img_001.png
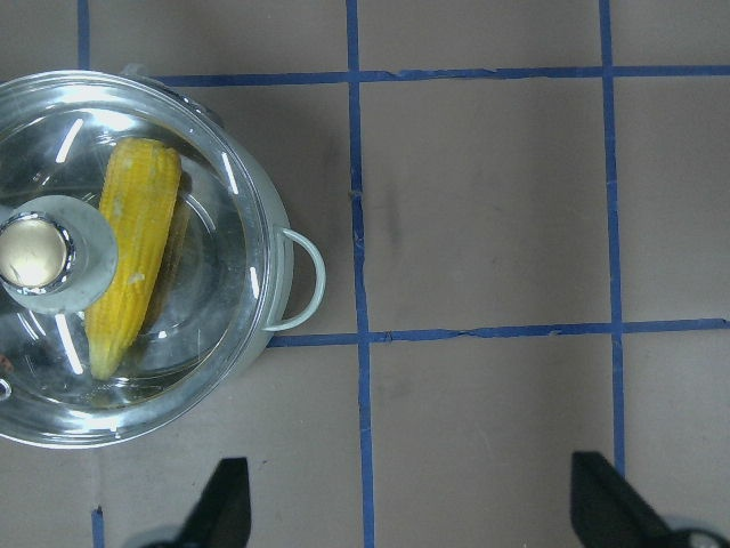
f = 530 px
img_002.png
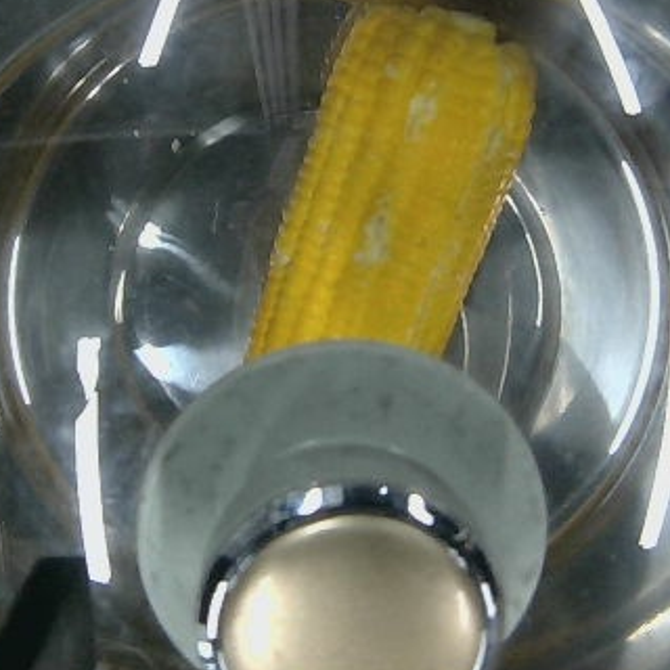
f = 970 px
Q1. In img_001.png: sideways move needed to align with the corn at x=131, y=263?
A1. Left 7 inches

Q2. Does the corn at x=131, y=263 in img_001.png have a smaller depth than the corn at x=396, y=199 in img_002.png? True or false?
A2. False

